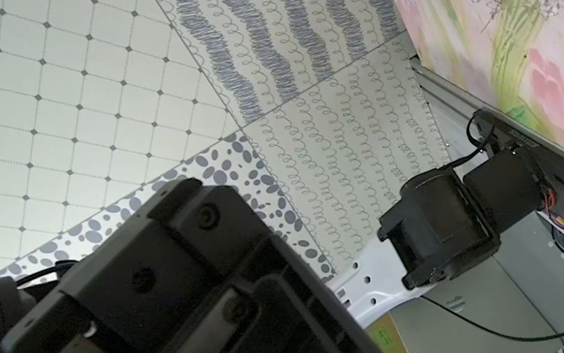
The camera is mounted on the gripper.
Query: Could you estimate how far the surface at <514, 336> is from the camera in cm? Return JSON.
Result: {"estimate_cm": 68.5}
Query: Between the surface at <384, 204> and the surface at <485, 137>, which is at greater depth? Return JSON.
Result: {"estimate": "surface at <384, 204>"}
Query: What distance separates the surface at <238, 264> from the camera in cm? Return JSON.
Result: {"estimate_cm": 16.1}
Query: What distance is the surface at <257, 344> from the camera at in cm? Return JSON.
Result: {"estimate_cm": 14.9}
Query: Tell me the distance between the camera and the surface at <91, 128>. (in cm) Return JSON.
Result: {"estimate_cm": 66.7}
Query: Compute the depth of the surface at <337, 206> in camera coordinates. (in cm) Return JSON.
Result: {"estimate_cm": 75.6}
